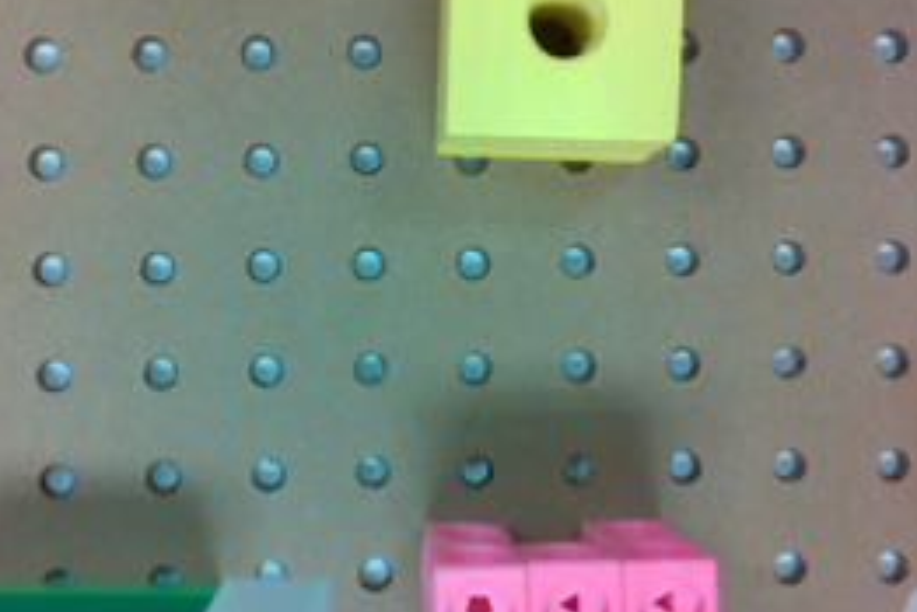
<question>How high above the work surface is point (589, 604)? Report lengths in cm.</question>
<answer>3.8 cm</answer>
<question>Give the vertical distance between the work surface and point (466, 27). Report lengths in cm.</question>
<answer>3.1 cm</answer>
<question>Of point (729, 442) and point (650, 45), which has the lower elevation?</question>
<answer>point (729, 442)</answer>
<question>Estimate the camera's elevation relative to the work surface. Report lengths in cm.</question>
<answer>25.9 cm</answer>
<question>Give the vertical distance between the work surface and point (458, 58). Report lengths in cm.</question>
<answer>3.1 cm</answer>
